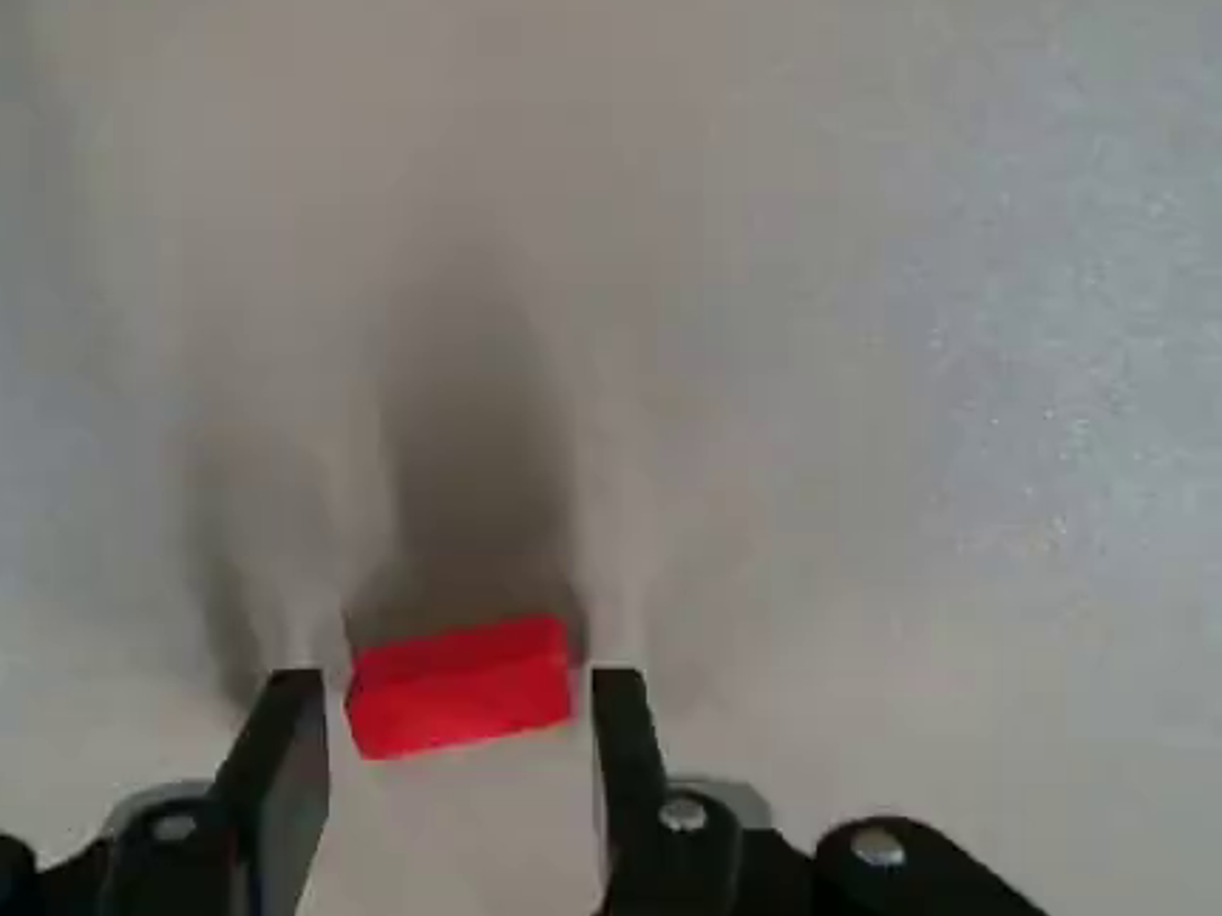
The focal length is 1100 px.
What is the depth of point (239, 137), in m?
0.149
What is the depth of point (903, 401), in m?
0.158
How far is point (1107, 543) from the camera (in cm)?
16.3
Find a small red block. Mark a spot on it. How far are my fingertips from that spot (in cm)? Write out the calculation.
Where the fingertips would meet: at (465, 719), depth ≈ 15.6 cm
Small red block: at (494, 682), depth ≈ 15.3 cm
Forward = object depth − fingertip depth = 15.3 − 15.6 = -0.3 cm
Right of the fingertips ≈ 0.4 cm
Down from the fingertips ≈ -0.6 cm
Total distance = √(forward² + right² + down²) = √((-0.3)² + 0.4² + (-0.6)²) = 0.8 cm
